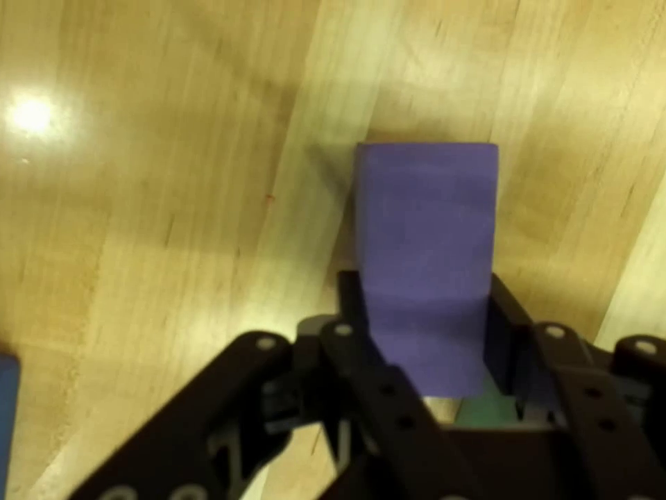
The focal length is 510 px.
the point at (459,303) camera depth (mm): 153
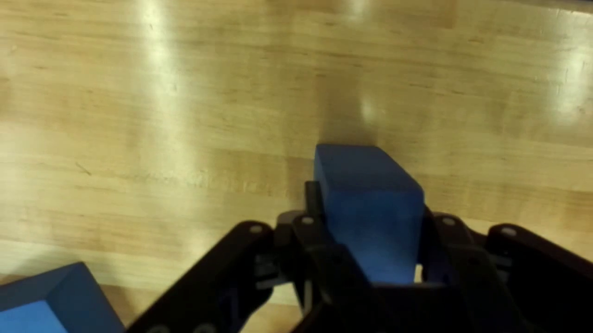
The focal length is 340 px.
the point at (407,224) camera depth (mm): 133
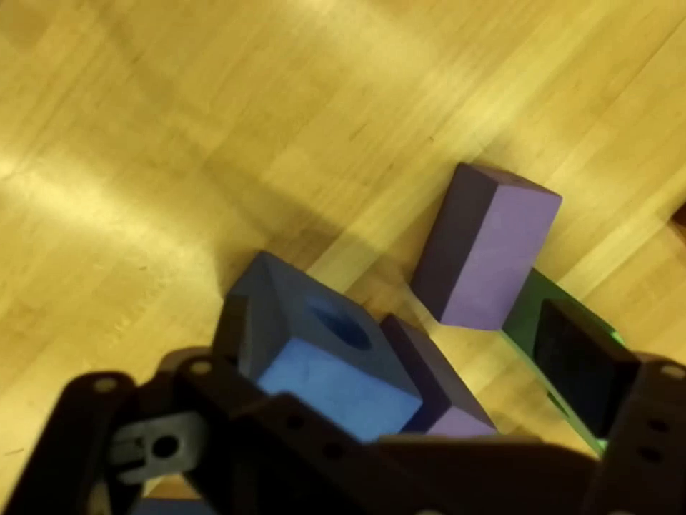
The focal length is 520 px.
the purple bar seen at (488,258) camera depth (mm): 262
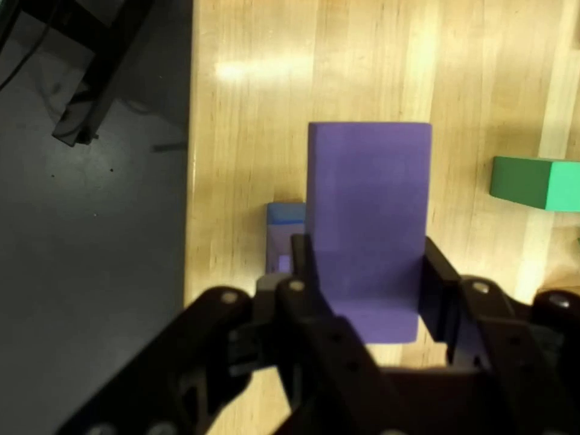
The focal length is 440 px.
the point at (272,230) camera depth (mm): 310
